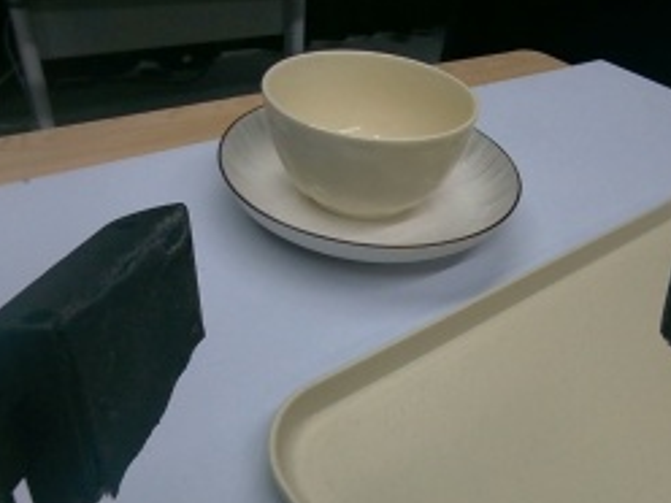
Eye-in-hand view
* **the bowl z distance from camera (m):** 0.385
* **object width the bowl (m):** 0.104
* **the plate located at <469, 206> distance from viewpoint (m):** 0.365
